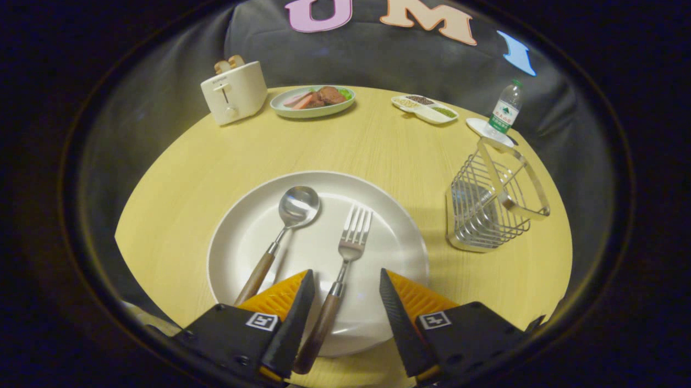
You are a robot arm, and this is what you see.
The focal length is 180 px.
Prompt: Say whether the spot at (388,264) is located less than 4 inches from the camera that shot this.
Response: no

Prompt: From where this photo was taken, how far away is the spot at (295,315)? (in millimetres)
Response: 78

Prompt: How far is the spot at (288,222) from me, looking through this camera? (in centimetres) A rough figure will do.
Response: 19

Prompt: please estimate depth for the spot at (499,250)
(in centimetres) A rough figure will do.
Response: 17

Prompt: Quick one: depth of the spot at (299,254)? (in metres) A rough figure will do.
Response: 0.17

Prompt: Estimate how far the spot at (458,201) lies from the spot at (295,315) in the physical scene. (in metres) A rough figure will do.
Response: 0.21

